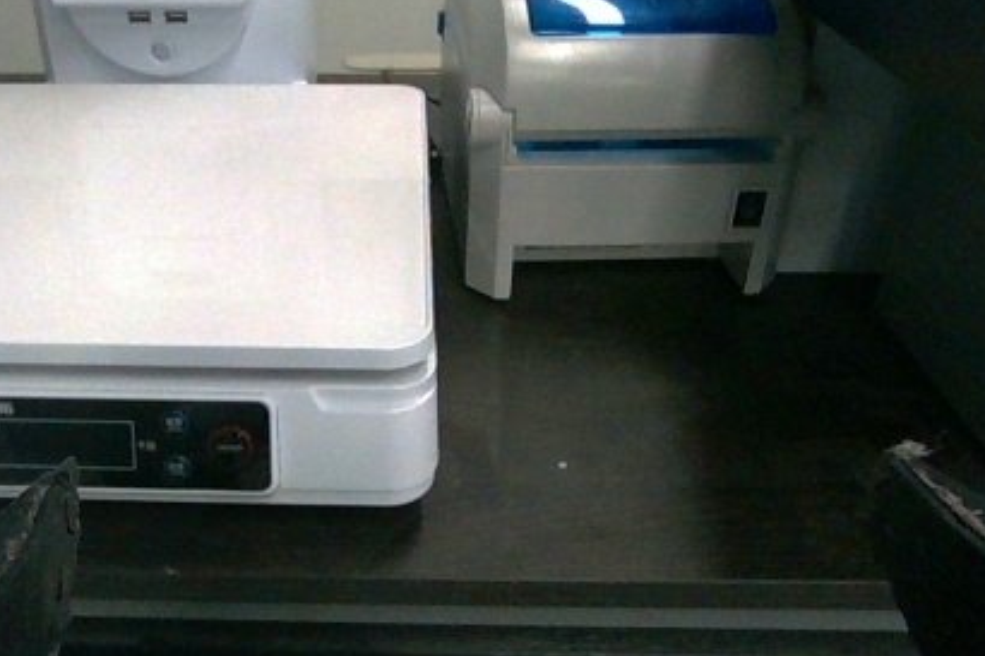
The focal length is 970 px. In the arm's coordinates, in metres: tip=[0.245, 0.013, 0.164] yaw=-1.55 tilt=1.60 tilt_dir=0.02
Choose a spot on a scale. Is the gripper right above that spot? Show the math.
Scale: pixel (207, 359)
Where the gripper would land: below the image
Gap right in the image ~ -0.072 m
Gap up in the image ~ 0.217 m
Image right, in the arm's axes = (cos(yaw), sin(yaw)) = (cos(-1.55), sin(-1.55)) = (0.021, -1.000)
Image up, in the arm's axes = (-sin(yaw), cos(yaw)) = (1.000, 0.021)
Move = gap right * image right + gap up * image up = -0.072 * (0.021, -1.000) + 0.217 * (1.000, 0.021) = (0.215, 0.077) m
Goal = tip + move = (0.245, 0.013) + (0.215, 0.077) = (0.460, 0.090) m
Length of the move = sqrt(0.215**2 + 0.077**2) = 0.228 m
Lined up (within 0.02 m)? 0.228 >= 0.02, so no
